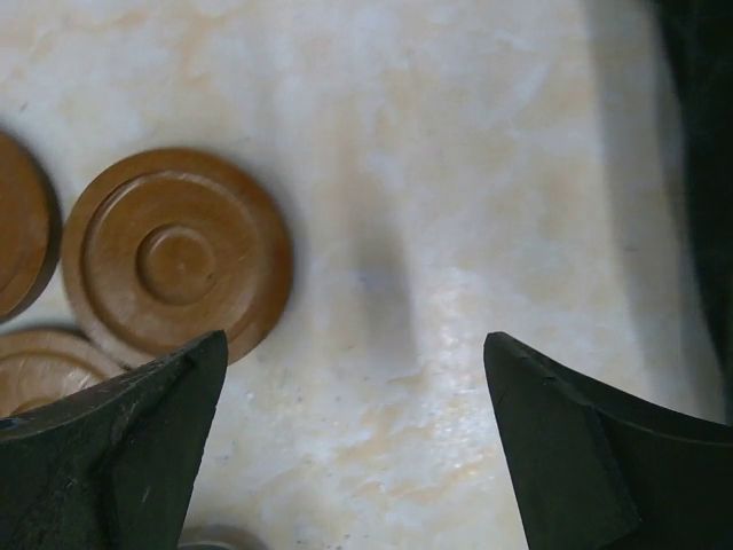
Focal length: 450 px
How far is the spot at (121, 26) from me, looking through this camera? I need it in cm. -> I'd estimate 21.8 centimetres.
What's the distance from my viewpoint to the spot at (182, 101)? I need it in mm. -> Depth: 220 millimetres.
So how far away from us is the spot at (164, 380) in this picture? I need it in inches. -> 4.0 inches from the camera.
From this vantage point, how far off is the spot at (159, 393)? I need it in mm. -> Close to 97 millimetres.
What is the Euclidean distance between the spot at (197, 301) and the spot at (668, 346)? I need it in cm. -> It comes to 24.3 centimetres.
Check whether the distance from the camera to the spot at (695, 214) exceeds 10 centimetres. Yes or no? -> yes
